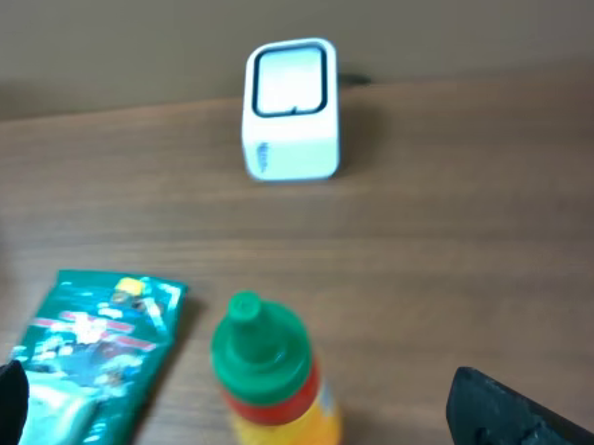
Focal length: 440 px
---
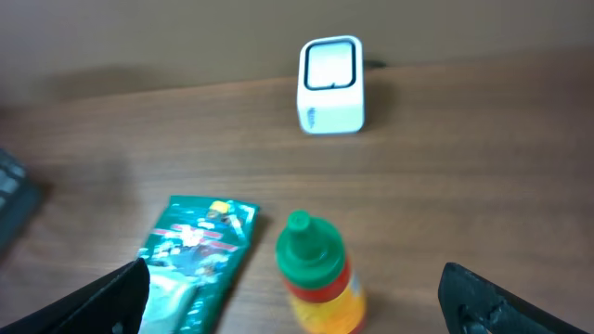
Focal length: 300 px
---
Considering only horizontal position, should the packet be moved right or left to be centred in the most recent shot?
right
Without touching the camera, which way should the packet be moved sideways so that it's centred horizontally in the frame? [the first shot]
right
